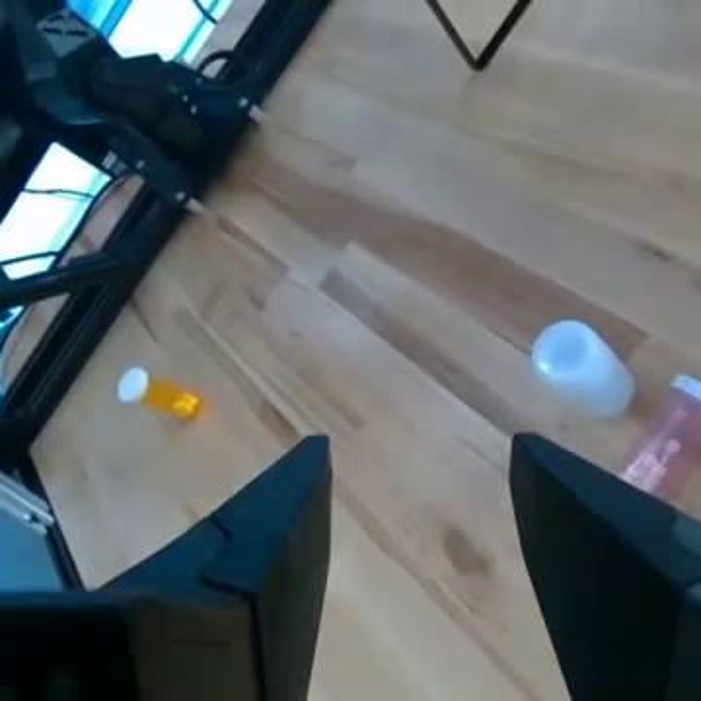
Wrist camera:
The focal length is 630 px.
The arm sets a ruler down so it separates the white bottle at pixel 581,368 from the white cap at pixel 690,386. Which side of the ruler is the white bottle at pixel 581,368 on in the image, right or left?
Answer: left
For someone looking through this camera's viewfinder, is the white bottle at pixel 581,368 on their left or right?
Answer: right
On which side should I place a label so it sits over the white cap at pixel 690,386, right or left?
Answer: right
